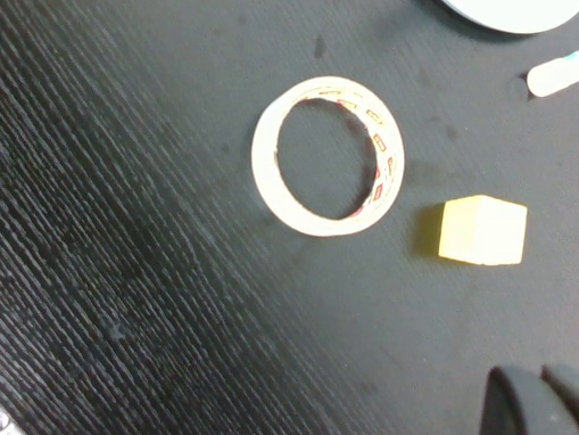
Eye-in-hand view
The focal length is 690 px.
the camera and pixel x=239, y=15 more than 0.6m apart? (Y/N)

N

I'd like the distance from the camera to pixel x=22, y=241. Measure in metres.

0.370m

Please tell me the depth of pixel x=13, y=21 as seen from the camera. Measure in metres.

0.379m

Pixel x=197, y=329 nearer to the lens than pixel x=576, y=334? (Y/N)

Y

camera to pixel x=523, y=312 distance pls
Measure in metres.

0.519m

